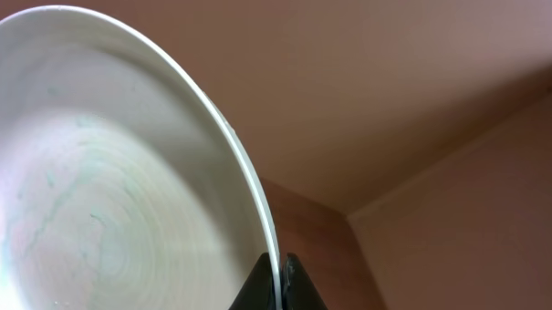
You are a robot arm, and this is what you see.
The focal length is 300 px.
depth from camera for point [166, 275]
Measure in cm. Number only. 13.1
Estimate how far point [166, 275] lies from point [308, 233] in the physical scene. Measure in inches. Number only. 24.9
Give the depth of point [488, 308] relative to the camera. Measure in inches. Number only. 26.6
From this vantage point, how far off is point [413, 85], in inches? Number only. 23.9
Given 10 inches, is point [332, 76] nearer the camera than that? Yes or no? no
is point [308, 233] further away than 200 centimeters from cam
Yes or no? no
